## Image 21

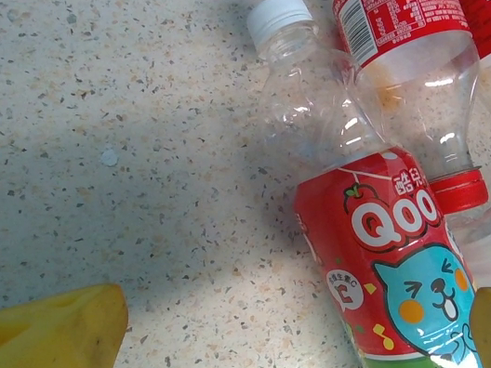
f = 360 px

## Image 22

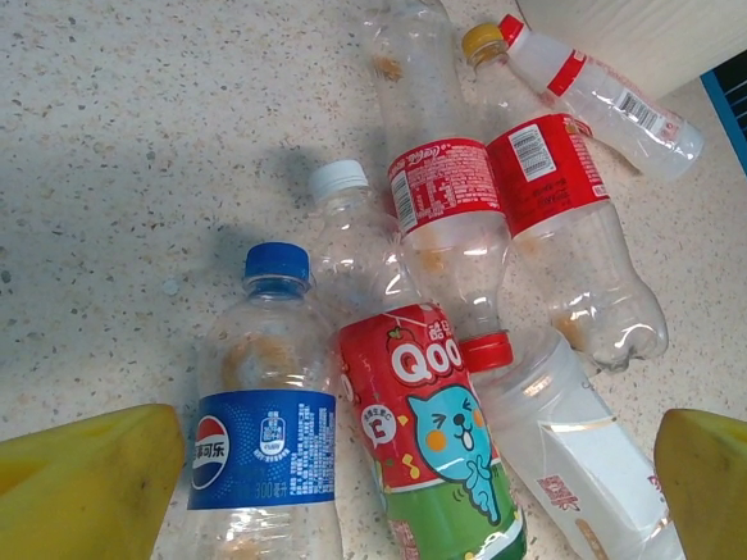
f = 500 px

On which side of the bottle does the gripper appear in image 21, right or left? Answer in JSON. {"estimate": "left"}
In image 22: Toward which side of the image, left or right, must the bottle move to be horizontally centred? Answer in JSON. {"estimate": "right"}
